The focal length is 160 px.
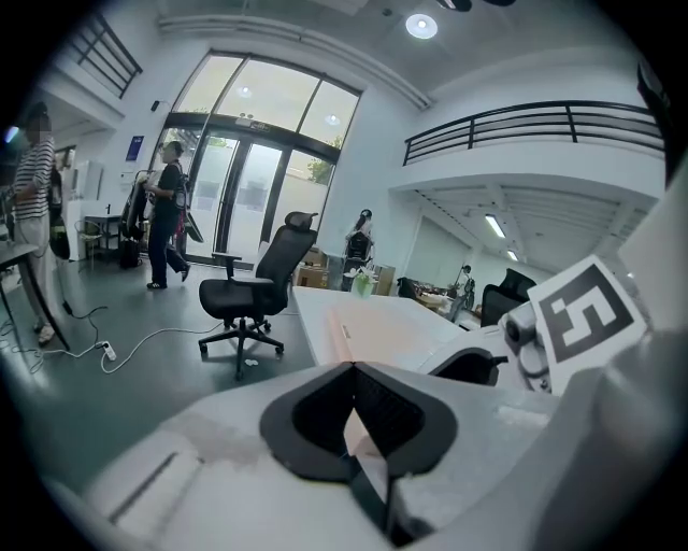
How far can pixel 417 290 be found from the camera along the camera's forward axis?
4.04 meters

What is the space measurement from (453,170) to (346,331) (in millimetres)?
2702

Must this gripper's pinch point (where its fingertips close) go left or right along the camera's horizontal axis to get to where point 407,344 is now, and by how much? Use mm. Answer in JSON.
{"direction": "right", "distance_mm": 154}

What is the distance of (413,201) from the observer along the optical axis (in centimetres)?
340.2

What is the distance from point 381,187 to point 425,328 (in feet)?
10.58

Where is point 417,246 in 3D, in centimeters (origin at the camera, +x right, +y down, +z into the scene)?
(175.8, -84.3, 389.5)

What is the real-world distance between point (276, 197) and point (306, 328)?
2.96 metres

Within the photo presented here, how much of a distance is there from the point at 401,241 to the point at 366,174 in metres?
1.67

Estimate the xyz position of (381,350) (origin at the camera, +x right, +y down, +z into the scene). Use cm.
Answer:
(7.6, 16.4, 35.6)

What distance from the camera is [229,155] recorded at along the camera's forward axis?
6.486 ft

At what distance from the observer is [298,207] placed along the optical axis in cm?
279.2

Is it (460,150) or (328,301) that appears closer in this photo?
(328,301)

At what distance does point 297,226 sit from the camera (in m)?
1.20

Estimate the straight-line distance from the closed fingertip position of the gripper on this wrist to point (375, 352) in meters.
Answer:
0.26

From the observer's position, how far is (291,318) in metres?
1.75

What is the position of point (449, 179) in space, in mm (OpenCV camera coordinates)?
(1509, -1506, 1953)

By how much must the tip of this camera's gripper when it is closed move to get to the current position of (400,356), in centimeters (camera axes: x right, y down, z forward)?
(11.3, 12.6, 23.9)

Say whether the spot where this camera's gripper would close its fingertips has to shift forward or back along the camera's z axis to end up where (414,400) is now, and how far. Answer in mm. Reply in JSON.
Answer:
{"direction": "back", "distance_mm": 47}

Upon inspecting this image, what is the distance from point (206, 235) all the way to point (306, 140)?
96.60 inches

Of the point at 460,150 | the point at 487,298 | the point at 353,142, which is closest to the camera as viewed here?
the point at 487,298

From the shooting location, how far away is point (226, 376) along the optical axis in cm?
81.5

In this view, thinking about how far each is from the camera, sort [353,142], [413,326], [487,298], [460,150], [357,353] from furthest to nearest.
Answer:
[353,142] → [460,150] → [487,298] → [413,326] → [357,353]

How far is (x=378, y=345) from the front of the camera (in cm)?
37.5

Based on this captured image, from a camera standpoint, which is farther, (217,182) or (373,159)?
(373,159)

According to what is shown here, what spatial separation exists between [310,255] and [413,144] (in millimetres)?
3157

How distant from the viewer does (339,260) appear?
273.9cm

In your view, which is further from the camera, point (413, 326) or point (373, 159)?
point (373, 159)
